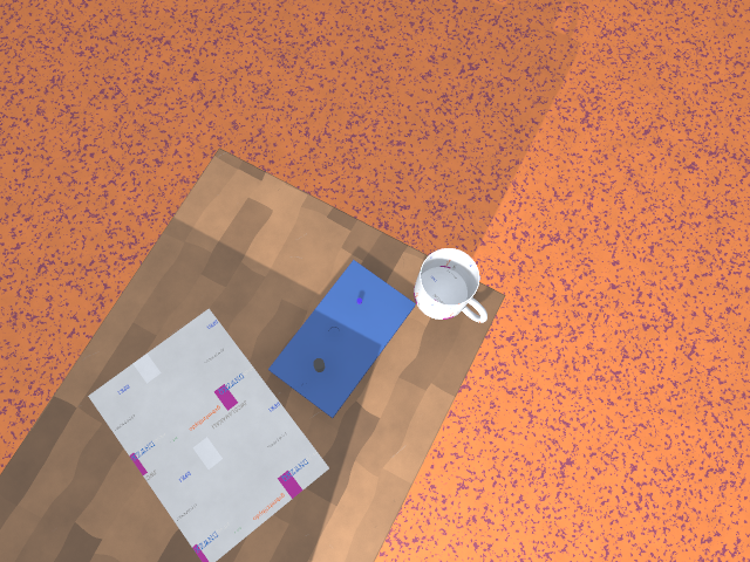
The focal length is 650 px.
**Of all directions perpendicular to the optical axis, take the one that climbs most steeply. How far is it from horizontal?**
Approximately 16°

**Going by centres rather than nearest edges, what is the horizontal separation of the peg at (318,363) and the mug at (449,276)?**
Approximately 8.6 inches

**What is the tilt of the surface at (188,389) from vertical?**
Approximately 90°

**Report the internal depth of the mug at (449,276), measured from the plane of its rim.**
Approximately 3.5 inches

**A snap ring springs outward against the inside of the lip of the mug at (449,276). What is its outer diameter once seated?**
Approximately 3.2 inches

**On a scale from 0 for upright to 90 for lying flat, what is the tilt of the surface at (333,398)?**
Approximately 90°

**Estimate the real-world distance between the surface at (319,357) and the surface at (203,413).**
Approximately 7.3 inches

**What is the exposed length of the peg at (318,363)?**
Approximately 1.4 inches

